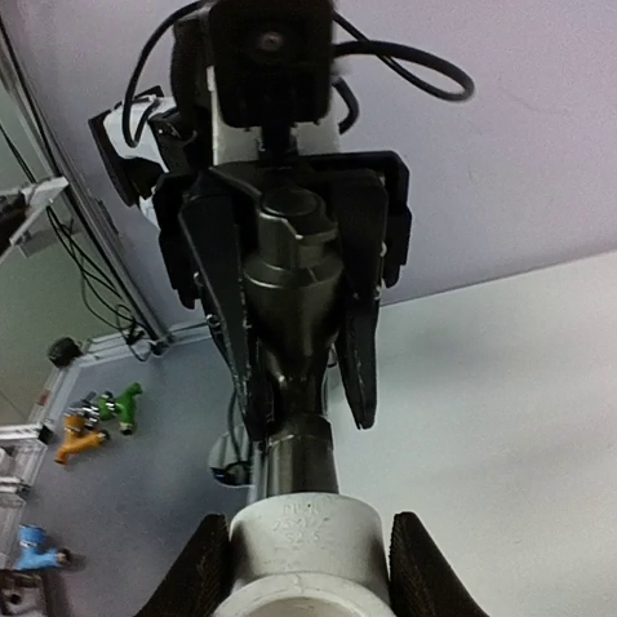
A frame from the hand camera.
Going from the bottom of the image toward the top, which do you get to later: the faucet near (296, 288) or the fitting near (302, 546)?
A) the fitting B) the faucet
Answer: B) the faucet
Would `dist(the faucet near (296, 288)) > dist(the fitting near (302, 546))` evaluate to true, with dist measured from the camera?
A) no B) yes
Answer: B) yes
